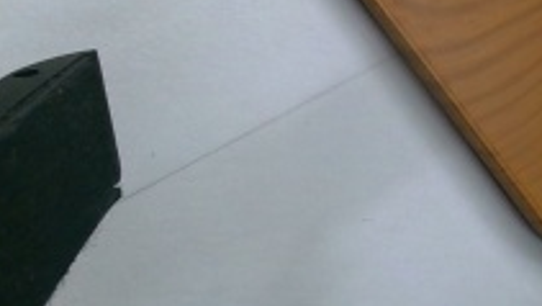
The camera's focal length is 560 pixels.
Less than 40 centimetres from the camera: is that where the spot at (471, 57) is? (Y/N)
Y
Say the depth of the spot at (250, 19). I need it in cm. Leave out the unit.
20.6
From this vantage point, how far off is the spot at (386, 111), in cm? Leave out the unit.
19.8
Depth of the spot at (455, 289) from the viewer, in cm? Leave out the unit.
17.6
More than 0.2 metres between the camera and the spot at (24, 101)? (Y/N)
N
